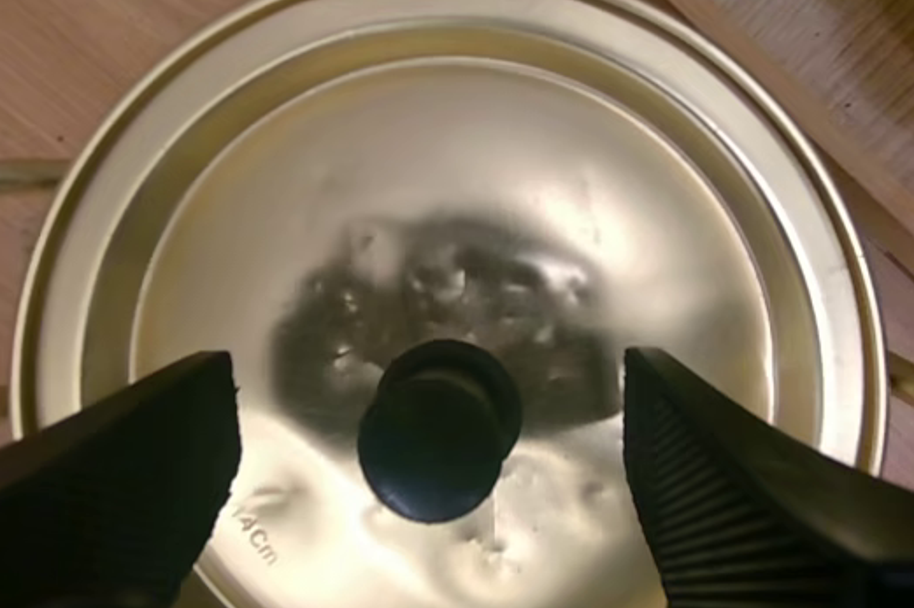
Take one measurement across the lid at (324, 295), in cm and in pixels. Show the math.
Actual size ≈ 16.6 cm
Endpoints: (27, 295), (871, 295)
Size in pixels = 871 − 27 = 844 px
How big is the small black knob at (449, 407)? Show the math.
Actual size ≈ 3.3 cm
Endpoints: (398, 514), (478, 348)
Size in pixels = √((478 − 398)² + (514 − 348)²) = 184 px
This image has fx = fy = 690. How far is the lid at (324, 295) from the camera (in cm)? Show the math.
Distance from the camera = focal length × actual size / size in pixels = 690 × 16.6 / 844 = 13.6 cm
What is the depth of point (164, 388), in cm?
9.6
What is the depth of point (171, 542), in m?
0.10
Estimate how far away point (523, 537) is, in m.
0.14
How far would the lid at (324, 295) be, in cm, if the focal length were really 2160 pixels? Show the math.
Distance from the camera = focal length × actual size / size in pixels = 2160 × 16.6 / 844 = 42.5 cm
